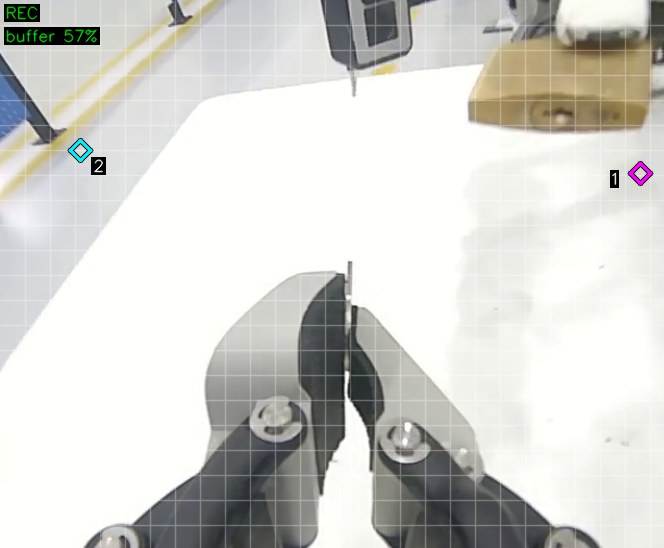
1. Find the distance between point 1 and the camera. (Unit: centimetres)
43.7 cm
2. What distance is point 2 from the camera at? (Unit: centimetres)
228.7 cm
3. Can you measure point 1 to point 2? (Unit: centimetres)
240.7 cm
